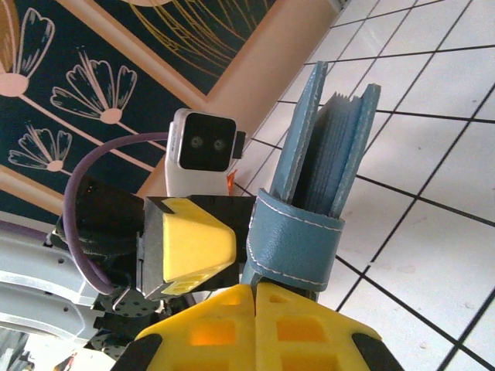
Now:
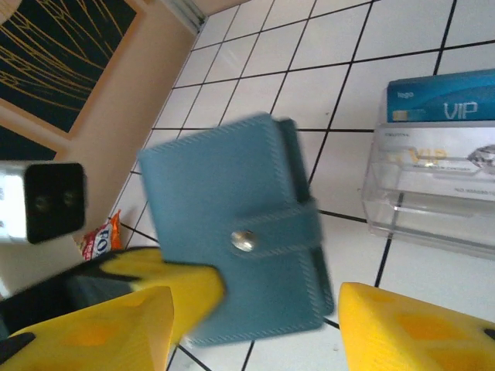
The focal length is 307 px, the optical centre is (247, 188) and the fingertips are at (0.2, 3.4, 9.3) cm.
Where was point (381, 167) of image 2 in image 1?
out of view
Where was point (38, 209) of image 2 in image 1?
[192, 145]
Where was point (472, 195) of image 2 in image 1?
out of view
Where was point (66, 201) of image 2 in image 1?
[217, 146]
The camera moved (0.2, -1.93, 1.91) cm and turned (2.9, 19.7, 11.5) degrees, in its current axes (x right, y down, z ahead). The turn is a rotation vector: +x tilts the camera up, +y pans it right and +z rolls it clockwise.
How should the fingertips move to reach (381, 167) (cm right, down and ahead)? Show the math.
Same point in image 1: out of view, so can't triangulate
Depth by eye ≈ 26.4 cm
Right of the camera ≈ 11.7 cm
Down from the camera ≈ -1.9 cm
From the fingertips = (right, down, depth) − fingertips = (11.7, -1.9, 26.4) − (0.2, 3.4, 9.3) = (11.5, -5.3, 17.1) cm
If I closed now, would that point be between the fingertips? no
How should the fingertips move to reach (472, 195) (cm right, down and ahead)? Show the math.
Same point in image 1: out of view, so can't triangulate
Depth by eye ≈ 22.8 cm
Right of the camera ≈ 17.0 cm
Down from the camera ≈ 0.5 cm
From the fingertips = (right, down, depth) − fingertips = (17.0, 0.5, 22.8) − (0.2, 3.4, 9.3) = (16.8, -2.9, 13.5) cm
If I closed now, would that point be between the fingertips? no
